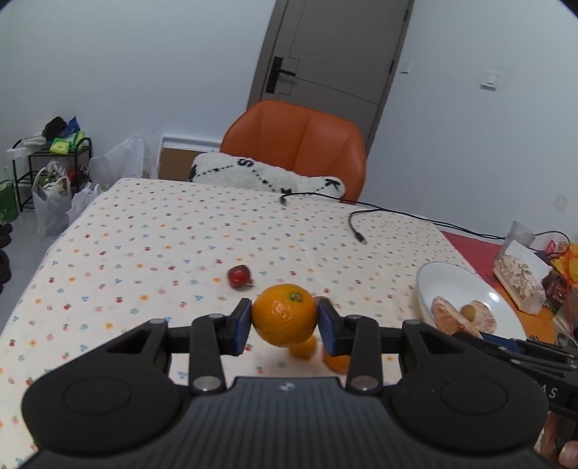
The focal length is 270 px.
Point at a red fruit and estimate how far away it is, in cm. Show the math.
Position in the image: (239, 276)
Edges: (227, 277), (250, 274)
Size in the image = √((250 - 227)² + (277 - 274)²) = 23 px
Actual size ≈ 2.4 cm
Distance = focal length × actual size / size in the image = 270 × 2.4 / 23 = 28.2 cm
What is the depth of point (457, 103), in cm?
100.3
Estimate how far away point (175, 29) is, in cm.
111.1
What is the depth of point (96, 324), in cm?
18.8
